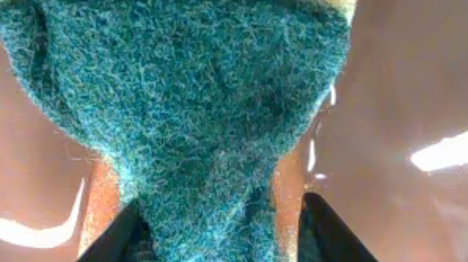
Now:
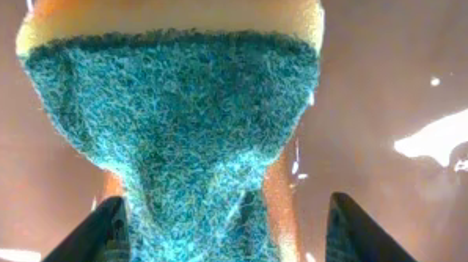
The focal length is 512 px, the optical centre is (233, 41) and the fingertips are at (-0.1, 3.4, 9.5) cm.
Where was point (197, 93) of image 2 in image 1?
[195, 62]
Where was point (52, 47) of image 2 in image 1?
out of view
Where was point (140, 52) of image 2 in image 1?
[127, 6]
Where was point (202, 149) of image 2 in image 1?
[200, 133]
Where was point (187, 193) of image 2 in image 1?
[180, 185]
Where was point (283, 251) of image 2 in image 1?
[291, 261]
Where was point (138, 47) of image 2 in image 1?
[125, 0]
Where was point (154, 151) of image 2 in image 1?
[140, 131]
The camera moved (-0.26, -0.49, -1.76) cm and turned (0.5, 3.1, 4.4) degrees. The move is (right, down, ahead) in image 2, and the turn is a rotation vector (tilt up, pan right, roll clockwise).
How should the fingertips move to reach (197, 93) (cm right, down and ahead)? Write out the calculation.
Same point in image 1: (195, 62)
Lens distortion: small
With the camera's turn undone = (195, 62) rotated by (-0.5, -3.1, -4.4) degrees = (169, 71)
Disparity in x = 169 - 197 = -28 px
Pixels from centre = 169 - 233 = -64 px
Depth = (focal length * move right - pixels from centre * move ahead) / disparity = (512 * (-0.26) - (-64) * (-1.76)) / (-28) = (-133.12 - 112.64) / (-28) = -245.76 / (-28) = 8.8 cm
Right of the camera = (x - centre x) * depth / focal length = (197 - 233) * 8.8 / 512 = -0.6 cm
Down from the camera = (y - centre y) * depth / focal length = (93 - 41) * 8.8 / 512 = 0.9 cm
From the fingertips = (right, down, depth) - fingertips = (-0.6, 0.9, 8.8) - (-0.1, 3.4, 9.5) = (-0.5, -2.5, -0.7) cm
Would closing now pinch that exact spot? no
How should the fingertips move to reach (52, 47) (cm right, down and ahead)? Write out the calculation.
Same point in image 1: out of view, so can't triangulate
Depth: about 9.0 cm
Right of the camera = (x - centre x) * depth / focal length = (52 - 233) * 9.0 / 512 = -3.2 cm
Down from the camera = (y - centre y) * depth / focal length = (47 - 41) * 9.0 / 512 = 0.1 cm
From the fingertips = (right, down, depth) - fingertips = (-3.2, 0.1, 9.0) - (-0.1, 3.4, 9.5) = (-3.1, -3.3, -0.5) cm
Would closing now pinch that exact spot? no
